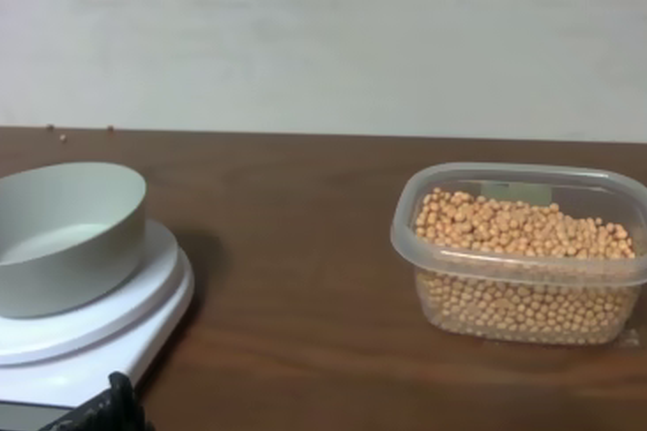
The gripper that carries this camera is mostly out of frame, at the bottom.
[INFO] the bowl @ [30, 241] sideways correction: Left 25.5 cm.
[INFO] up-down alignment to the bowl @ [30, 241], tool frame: Down 10.3 cm.
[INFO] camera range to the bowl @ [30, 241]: 37.9 cm.
